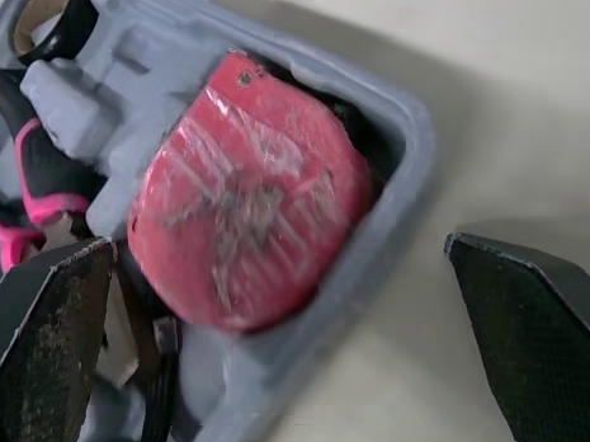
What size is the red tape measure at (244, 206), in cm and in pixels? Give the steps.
Actual size ~ 5.4 cm
Edge pixels: (174, 312), (317, 99)
Apparent size = sqrt((317 - 174)**2 + (312 - 99)**2) = 257 px
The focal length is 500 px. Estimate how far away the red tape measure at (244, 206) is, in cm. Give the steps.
Depth = focal length * actual size / apparent size = 500 * 5.4 / 257 = 10.5 cm
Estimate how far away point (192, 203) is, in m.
0.113
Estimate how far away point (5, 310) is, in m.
0.065
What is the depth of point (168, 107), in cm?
13.1
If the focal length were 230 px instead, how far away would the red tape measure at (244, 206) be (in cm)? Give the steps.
Depth = focal length * actual size / apparent size = 230 * 5.4 / 257 = 4.8 cm
